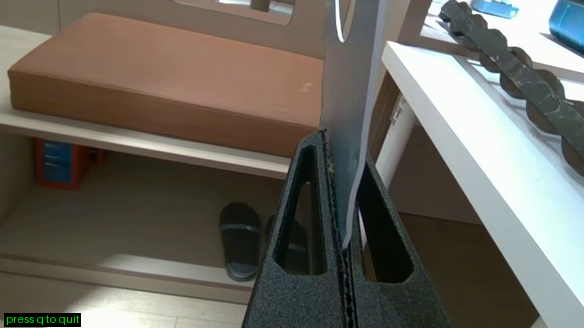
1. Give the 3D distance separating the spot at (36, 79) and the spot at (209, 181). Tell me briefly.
Somewhere around 62.5 centimeters.
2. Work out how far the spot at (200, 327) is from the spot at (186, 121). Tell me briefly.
Around 50.5 centimeters.
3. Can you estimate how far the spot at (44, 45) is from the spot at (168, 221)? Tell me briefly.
~53.7 centimeters
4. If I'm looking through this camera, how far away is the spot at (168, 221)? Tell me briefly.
Approximately 121.2 centimeters.
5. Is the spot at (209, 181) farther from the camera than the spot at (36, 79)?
yes
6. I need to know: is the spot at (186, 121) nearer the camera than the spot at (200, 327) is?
yes
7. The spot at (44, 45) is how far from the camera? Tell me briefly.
94.3 centimeters from the camera.
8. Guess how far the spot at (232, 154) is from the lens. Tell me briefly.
Depth: 91.3 centimeters.
